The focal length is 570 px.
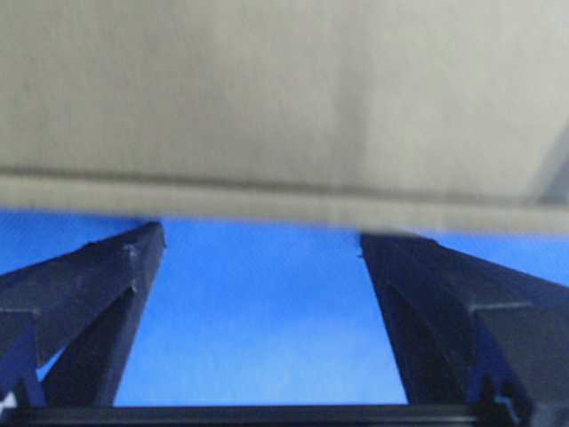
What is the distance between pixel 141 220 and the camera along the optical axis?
0.546 feet

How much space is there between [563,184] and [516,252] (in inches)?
3.67

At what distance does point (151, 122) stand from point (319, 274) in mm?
101

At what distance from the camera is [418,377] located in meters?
0.126

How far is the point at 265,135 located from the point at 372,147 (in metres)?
0.017

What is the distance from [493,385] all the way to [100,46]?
79 millimetres

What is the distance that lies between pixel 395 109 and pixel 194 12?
3.2 centimetres

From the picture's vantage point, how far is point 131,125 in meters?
0.086

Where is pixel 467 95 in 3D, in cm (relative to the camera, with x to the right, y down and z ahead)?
(2.8, -1.7, 8.3)

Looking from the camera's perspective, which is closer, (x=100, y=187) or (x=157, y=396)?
(x=100, y=187)

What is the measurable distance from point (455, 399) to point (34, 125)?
10.0 centimetres

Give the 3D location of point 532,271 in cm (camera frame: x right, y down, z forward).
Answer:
(8.2, 2.0, 17.8)

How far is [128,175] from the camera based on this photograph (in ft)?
0.294

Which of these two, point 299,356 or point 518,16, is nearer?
point 518,16

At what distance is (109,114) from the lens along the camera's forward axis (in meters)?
0.086

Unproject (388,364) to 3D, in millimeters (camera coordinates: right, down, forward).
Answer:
(38, 51, 186)

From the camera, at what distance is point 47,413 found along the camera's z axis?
9.9 cm

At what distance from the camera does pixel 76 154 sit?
0.088 meters

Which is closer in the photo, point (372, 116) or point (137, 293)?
point (372, 116)

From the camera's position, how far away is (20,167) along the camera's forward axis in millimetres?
89

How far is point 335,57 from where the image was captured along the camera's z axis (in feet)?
0.268
